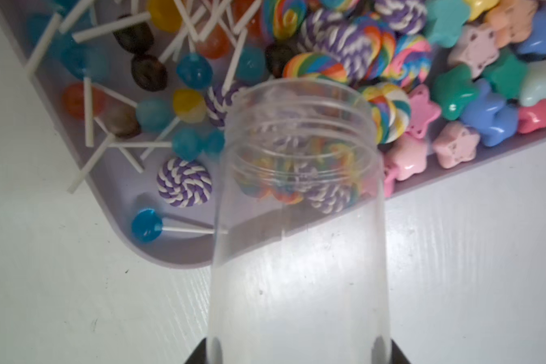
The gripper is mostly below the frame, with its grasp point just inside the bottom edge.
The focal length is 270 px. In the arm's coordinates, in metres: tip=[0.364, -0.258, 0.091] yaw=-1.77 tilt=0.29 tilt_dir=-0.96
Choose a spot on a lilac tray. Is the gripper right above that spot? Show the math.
Lilac tray: pixel (124, 191)
Going straight down, the gripper lands at: (273, 255)
Error right in the picture ~ -0.076 m
Error up in the picture ~ 0.042 m
Picture right, in the arm's axes = (cos(yaw), sin(yaw)) = (cos(-1.77), sin(-1.77)) = (-0.198, -0.980)
Picture up, in the arm's axes = (-sin(yaw), cos(yaw)) = (0.980, -0.198)
Move = error right * picture right + error up * picture up = -0.076 * (-0.198, -0.980) + 0.042 * (0.980, -0.198) = (0.056, 0.066) m
New position = tip + move = (0.364, -0.258) + (0.056, 0.066) = (0.420, -0.192) m
Distance to move = sqrt(0.056**2 + 0.066**2) = 0.087 m
Lined up (within 0.02 m)? 0.087 >= 0.02, so no
